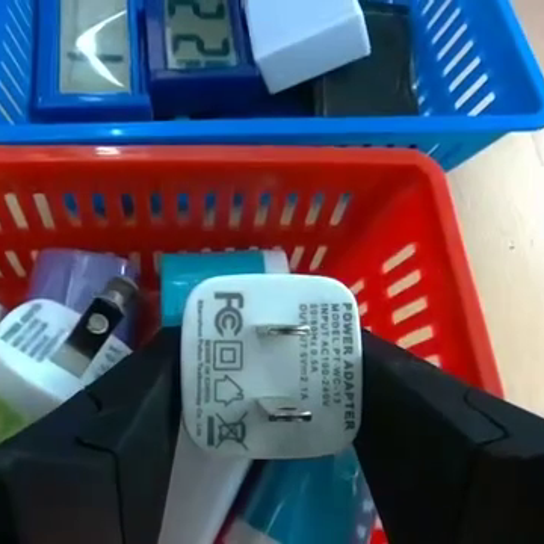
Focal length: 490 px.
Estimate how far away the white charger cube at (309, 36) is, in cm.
15.2
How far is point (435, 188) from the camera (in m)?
0.12
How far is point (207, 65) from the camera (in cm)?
15.9
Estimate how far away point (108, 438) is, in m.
0.06
